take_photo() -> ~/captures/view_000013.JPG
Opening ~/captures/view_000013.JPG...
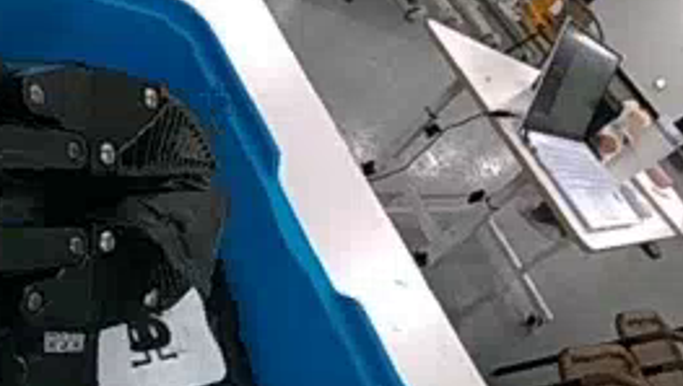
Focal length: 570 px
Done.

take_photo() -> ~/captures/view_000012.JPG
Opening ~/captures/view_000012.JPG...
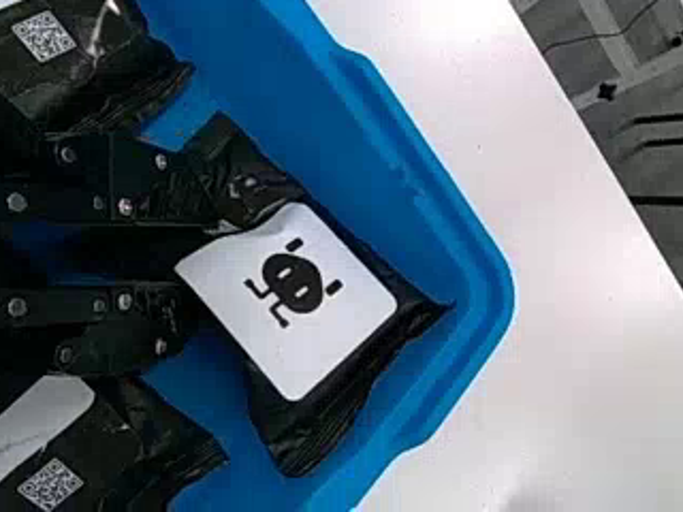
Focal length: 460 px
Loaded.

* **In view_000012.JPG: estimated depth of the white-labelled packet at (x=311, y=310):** 0.16 m
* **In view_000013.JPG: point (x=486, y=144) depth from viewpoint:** 3.23 m
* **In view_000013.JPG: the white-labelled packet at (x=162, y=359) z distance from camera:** 0.25 m
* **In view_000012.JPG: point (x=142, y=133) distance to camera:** 0.20 m
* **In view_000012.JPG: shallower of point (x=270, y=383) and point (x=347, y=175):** Point (x=270, y=383)
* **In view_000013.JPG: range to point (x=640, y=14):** 7.89 m
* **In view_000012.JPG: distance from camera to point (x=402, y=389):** 0.17 m
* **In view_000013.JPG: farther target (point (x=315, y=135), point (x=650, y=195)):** Point (x=650, y=195)
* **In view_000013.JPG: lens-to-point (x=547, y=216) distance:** 1.44 m
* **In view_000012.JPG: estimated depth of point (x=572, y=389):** 0.30 m
